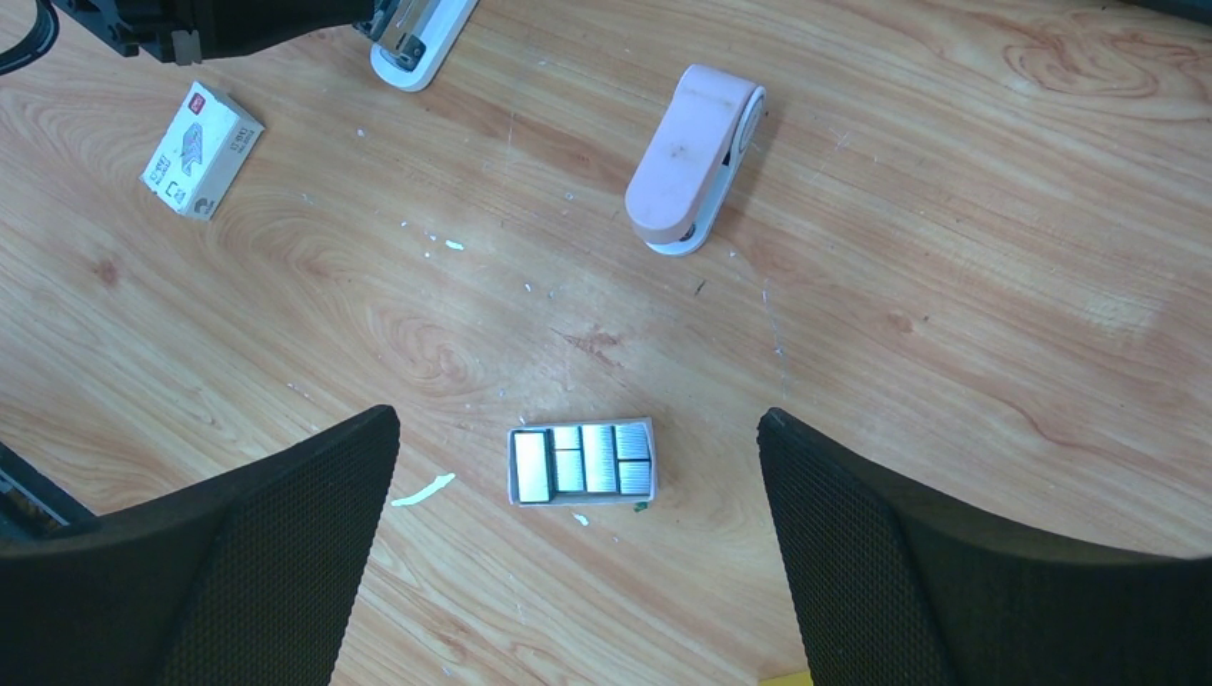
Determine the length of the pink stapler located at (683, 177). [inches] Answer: 2.4 inches.
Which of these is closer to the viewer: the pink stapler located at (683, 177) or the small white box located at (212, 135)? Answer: The pink stapler.
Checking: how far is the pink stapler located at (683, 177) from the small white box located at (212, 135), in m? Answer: 0.219 metres.
